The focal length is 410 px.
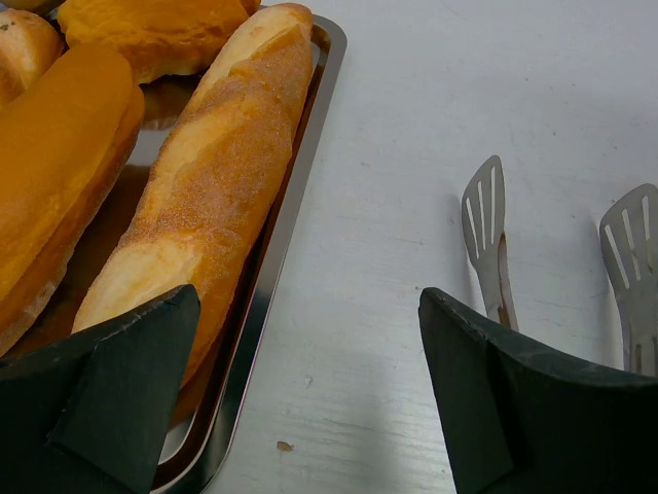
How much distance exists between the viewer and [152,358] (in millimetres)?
114

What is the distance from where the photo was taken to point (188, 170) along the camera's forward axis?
0.187 metres

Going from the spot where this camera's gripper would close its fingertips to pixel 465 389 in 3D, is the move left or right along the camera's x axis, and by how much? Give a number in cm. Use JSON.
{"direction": "right", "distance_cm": 4.2}

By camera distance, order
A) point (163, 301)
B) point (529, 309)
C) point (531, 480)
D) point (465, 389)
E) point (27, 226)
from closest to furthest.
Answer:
point (531, 480), point (465, 389), point (163, 301), point (27, 226), point (529, 309)

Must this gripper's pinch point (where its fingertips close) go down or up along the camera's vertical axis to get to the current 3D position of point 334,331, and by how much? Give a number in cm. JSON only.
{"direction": "down", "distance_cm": 2.3}

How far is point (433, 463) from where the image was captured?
0.173 meters

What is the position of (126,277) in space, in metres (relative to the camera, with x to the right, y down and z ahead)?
(-0.078, 0.011, 0.161)

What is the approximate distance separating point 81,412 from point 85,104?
159 millimetres

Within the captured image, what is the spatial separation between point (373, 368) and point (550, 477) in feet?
0.413

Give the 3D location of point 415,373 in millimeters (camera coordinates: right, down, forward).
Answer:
(45, 58, 193)

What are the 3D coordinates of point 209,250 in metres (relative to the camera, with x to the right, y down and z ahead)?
(-0.048, 0.000, 0.175)

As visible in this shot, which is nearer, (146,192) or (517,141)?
(146,192)

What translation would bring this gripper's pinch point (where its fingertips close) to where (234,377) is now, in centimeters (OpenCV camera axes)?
(-3.4, 4.0, 3.3)

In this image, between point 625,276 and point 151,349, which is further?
point 625,276

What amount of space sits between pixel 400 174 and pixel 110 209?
6.87 inches

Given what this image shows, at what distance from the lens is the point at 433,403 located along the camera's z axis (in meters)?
0.186

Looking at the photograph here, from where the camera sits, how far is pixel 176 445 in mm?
168

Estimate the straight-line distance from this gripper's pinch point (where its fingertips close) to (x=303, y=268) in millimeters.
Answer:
69

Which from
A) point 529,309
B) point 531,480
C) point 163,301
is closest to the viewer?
point 531,480

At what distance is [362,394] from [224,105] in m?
0.160

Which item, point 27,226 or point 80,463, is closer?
point 80,463

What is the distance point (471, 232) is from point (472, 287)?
0.036 meters

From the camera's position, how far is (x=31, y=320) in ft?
0.576

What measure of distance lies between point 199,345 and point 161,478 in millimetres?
55

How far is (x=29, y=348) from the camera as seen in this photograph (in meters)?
0.185

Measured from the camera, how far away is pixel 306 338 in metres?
0.198

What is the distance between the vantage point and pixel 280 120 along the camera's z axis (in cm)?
22.3
